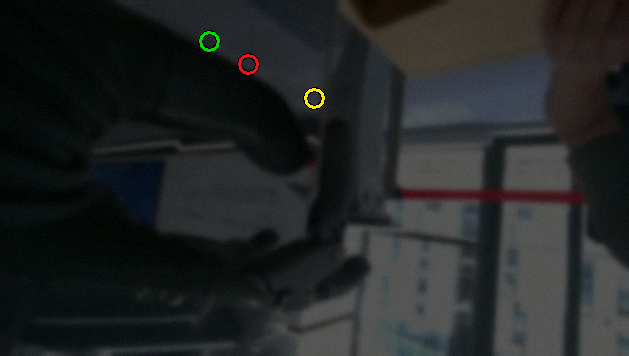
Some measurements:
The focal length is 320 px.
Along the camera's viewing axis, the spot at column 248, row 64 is 2.34m out.
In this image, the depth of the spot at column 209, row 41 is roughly 2.05m.
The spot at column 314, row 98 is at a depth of 2.87m.
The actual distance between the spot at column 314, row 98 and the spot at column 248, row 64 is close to 0.73m.
